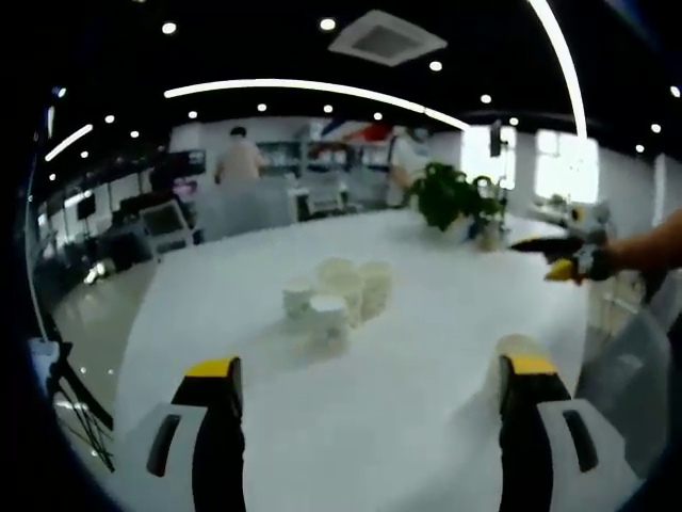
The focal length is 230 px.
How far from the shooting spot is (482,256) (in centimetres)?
71.4

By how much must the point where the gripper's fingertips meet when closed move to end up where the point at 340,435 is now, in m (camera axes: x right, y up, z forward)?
(-0.024, -0.144, 0.076)

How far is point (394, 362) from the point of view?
1.023ft

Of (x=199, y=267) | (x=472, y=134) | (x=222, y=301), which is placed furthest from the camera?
(x=472, y=134)

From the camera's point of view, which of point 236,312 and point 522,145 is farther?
point 522,145

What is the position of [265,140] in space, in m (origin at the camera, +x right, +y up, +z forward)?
(-2.192, 2.713, 4.194)

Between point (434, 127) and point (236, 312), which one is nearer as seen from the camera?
point (236, 312)

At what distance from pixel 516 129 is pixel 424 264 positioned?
19.493 ft

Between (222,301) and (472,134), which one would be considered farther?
(472,134)

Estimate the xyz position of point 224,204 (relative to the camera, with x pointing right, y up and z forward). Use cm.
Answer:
(-66.0, 27.3, 90.0)

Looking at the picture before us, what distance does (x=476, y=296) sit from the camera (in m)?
0.48

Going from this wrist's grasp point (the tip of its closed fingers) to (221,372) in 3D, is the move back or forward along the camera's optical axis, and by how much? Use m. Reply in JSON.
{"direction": "back", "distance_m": 0.048}

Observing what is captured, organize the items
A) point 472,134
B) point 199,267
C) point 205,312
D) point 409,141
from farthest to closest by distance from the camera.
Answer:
point 472,134
point 409,141
point 199,267
point 205,312

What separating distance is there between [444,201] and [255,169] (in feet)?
6.58

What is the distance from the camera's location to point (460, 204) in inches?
29.00

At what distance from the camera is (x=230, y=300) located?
0.45 meters

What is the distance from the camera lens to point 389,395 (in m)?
0.26

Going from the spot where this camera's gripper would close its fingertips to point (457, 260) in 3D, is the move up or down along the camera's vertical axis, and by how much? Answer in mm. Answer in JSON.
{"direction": "up", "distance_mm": 55}

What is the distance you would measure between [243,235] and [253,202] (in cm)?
16.7

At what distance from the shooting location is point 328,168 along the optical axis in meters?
5.23

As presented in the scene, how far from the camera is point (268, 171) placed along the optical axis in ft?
14.64

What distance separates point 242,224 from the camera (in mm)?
969

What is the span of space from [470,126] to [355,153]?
355.6cm

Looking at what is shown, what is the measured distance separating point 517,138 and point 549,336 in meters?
6.03

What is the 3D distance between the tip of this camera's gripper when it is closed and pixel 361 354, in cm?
22.4

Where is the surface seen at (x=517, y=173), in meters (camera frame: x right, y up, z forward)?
(3.788, 2.198, 4.380)

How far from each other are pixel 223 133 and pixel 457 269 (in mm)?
5236
